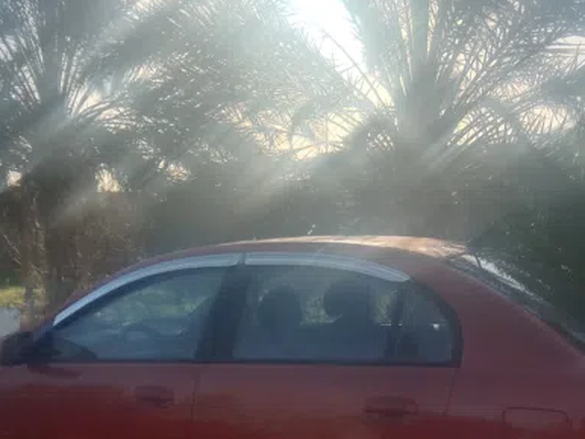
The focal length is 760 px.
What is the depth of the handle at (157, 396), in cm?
283.3
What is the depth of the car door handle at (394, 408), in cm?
238.1
